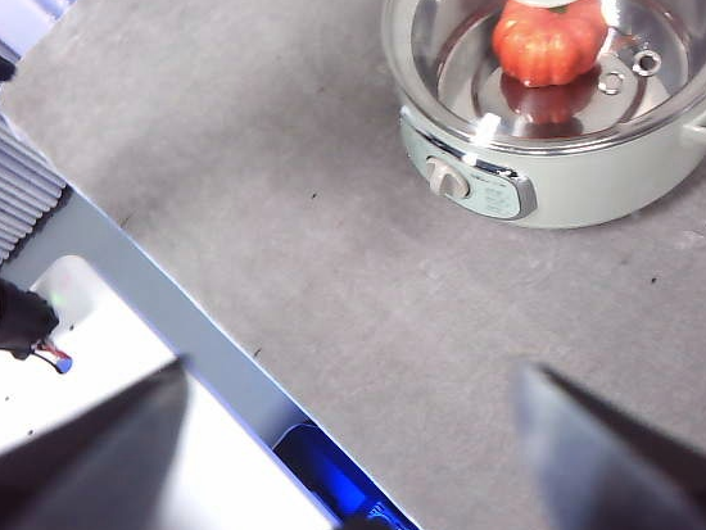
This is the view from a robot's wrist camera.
Which lies at a shorter distance from the camera: the orange pumpkin at (548, 41) or the pot at (548, 162)?

the pot

Looking at this photo, what's the depth of pixel (539, 87)?

47.0 centimeters

which of pixel (399, 212) and pixel (473, 212) does the camera see from farther away

pixel (399, 212)

What's the depth to pixel (621, 512)?

8.8 centimeters

How far is pixel (393, 350) from where the picture was taken?

48.1 centimeters

What margin of depth does pixel (18, 177) have over pixel (583, 469)?

150.7 centimeters

